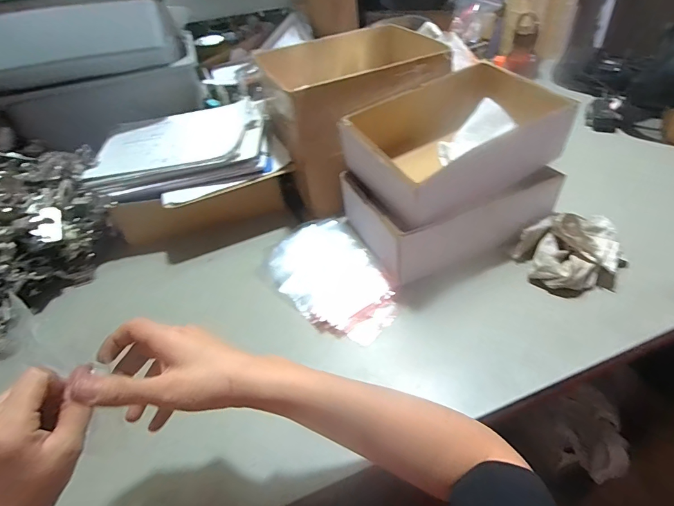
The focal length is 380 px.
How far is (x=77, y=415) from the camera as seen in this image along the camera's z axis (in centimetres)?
32.3

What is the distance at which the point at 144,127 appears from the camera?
0.768 metres

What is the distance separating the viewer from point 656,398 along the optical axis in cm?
75.8

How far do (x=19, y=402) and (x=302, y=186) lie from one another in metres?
0.474

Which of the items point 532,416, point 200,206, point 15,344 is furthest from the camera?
point 532,416

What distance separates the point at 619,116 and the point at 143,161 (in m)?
1.005

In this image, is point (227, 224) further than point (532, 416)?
No

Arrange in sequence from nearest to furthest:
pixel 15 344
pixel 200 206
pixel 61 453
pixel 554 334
pixel 61 453 < pixel 554 334 < pixel 15 344 < pixel 200 206

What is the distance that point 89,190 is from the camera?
0.655 meters

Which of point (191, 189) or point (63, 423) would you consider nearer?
point (63, 423)

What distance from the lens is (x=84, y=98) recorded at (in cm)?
78.7

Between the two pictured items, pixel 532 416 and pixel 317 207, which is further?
pixel 532 416

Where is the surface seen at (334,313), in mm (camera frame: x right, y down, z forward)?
(-1, 85, 555)

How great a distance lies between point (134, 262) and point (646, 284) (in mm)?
1042

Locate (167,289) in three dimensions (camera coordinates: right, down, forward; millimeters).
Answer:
(-274, 56, 651)

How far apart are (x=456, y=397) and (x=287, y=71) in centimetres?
64.0

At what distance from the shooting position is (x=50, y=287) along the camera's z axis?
645mm

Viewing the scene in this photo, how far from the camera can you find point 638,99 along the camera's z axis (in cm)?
78.1

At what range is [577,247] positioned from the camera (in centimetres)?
54.7

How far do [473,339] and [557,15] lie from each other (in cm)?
106.9

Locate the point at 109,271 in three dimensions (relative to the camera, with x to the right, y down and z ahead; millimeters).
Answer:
(-386, 28, 684)

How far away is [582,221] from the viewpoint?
58.6 centimetres

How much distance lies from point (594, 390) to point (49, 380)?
0.911 meters
